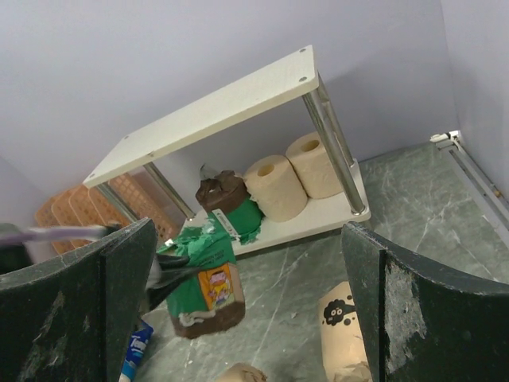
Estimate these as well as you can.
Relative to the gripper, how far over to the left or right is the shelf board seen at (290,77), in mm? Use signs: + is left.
-51
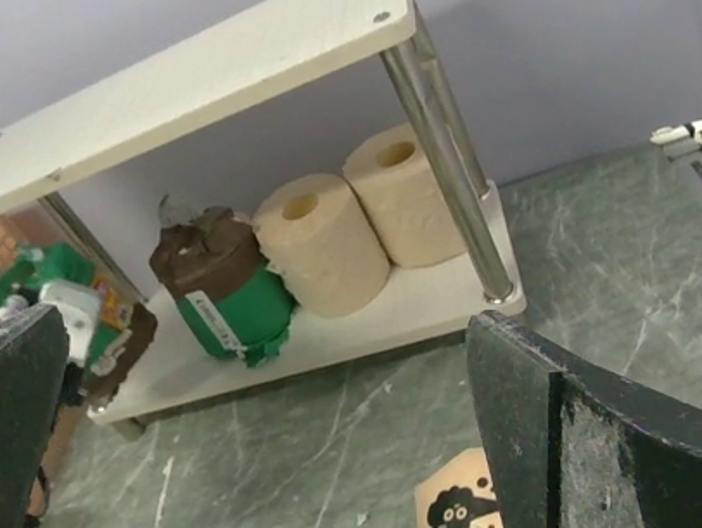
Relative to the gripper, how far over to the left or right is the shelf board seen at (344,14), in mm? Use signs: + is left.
-43
